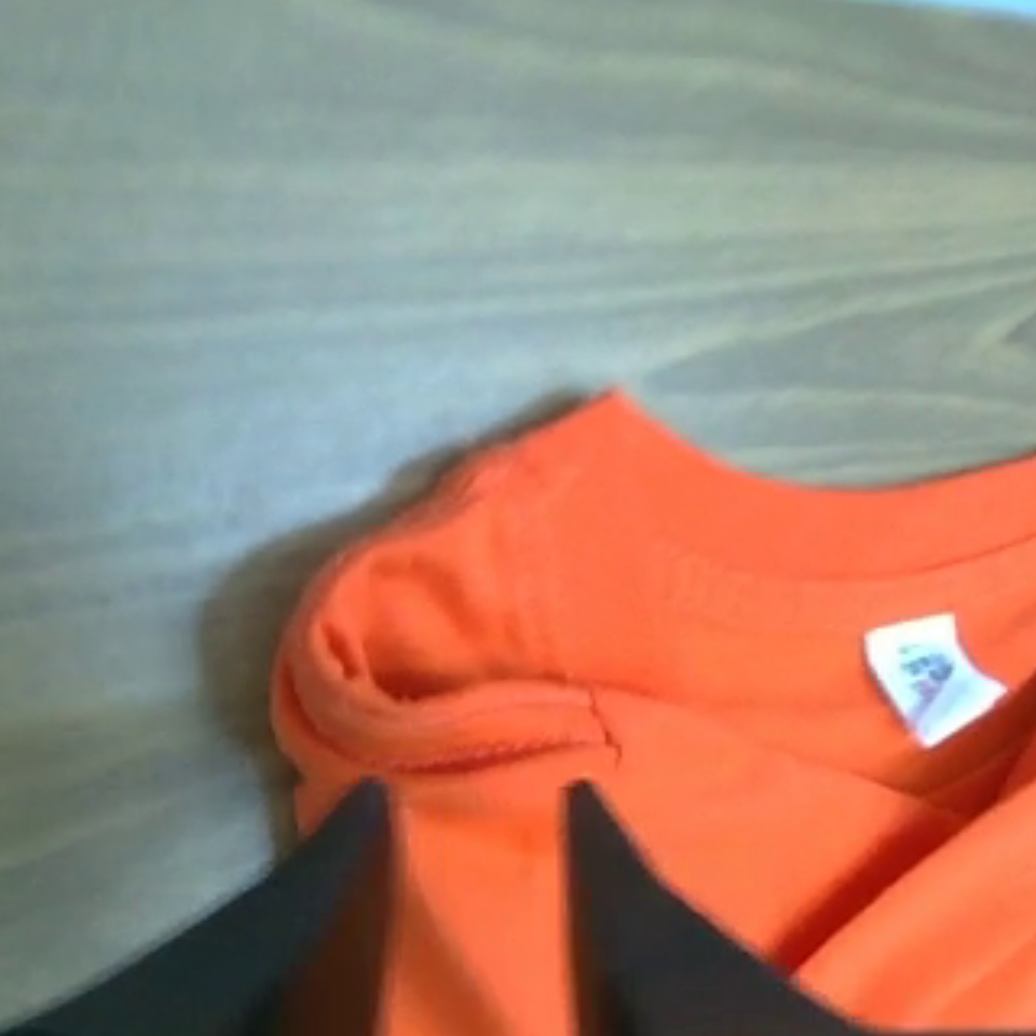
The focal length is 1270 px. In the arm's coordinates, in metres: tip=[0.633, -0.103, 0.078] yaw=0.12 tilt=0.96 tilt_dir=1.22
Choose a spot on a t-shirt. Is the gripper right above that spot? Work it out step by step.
T-shirt: pixel (921, 726)
Where the gripper would land: (329, 740)
Gap right in the image ≈ 0.137 m
Gap up in the image ≈ -0.010 m
Image right, in the arm's axes = (cos(yaw), sin(yaw)) = (cos(0.12), sin(0.12)) = (0.993, 0.120)
Image up, in the arm's axes = (-sin(yaw), cos(yaw)) = (-0.120, 0.993)
Move = gap right · image right + gap up · image up = 0.137 · (0.993, 0.120) + (-0.010) · (-0.120, 0.993) = (0.137, 0.007) m
New position = tip + move = (0.633, -0.103) + (0.137, 0.007) = (0.770, -0.096) m
Length of the move = √(0.137² + 0.007²) = 0.137 m
Lined up (within 0.02 m)? 0.137 ≥ 0.02, so no
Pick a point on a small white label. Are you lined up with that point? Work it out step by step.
Small white label: pixel (921, 662)
Where the gripper would land: (329, 740)
Gap right in the image ≈ 0.136 m
Gap up in the image ≈ 0.004 m
Image right, in the arm's axes = (cos(yaw), sin(yaw)) = (cos(0.12), sin(0.12)) = (0.993, 0.120)
Image up, in the arm's axes = (-sin(yaw), cos(yaw)) = (-0.120, 0.993)
Move = gap right · image right + gap up · image up = 0.136 · (0.993, 0.120) + 0.004 · (-0.120, 0.993) = (0.135, 0.020) m
New position = tip + move = (0.633, -0.103) + (0.135, 0.020) = (0.768, -0.083) m
Length of the move = √(0.135² + 0.020²) = 0.136 m
Lined up (within 0.02 m)? 0.136 ≥ 0.02, so no
